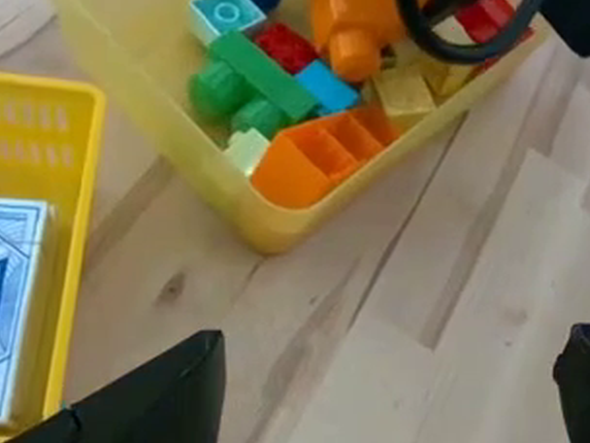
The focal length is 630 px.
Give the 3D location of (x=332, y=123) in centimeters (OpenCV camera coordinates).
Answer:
(1.9, -4.8, 31.3)

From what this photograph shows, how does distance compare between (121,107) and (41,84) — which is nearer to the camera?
(41,84)

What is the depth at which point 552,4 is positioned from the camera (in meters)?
0.28

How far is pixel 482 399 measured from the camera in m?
0.31

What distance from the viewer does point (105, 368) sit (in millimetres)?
284

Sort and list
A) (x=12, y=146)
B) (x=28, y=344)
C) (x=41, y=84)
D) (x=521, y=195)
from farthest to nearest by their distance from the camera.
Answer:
(x=521, y=195) > (x=12, y=146) > (x=41, y=84) > (x=28, y=344)

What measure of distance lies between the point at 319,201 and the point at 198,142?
0.189ft

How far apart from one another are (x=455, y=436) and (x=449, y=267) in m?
0.09

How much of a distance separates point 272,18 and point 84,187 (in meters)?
0.19

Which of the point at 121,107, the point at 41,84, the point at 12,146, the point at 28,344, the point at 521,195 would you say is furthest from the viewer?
the point at 521,195

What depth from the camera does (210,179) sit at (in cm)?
30.0

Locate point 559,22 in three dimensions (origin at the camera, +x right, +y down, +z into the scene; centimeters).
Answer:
(12.2, -9.1, 28.3)

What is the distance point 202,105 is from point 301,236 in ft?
0.30

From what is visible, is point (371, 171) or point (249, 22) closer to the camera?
point (371, 171)

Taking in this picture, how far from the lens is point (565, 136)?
398 millimetres

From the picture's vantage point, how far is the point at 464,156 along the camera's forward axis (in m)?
0.38

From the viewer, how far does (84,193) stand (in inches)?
10.08

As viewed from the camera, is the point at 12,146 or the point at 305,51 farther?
the point at 305,51

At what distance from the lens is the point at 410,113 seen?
35.4 centimetres

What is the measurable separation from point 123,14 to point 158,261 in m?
0.15

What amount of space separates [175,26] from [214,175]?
5.28 inches

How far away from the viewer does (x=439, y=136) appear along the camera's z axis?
1.241 ft

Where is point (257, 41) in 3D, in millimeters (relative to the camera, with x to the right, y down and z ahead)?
(-20, -99, 355)
